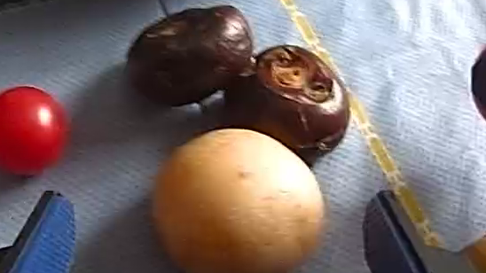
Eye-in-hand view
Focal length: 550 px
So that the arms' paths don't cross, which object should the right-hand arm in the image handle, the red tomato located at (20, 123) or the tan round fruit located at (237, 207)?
the tan round fruit

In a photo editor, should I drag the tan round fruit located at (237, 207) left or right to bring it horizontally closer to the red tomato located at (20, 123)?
left

